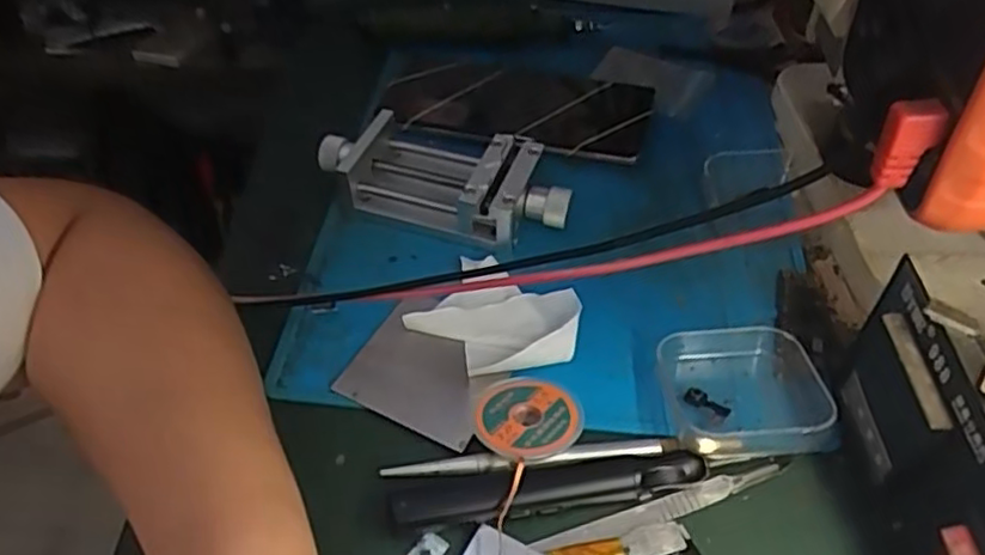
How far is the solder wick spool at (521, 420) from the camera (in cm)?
30.8
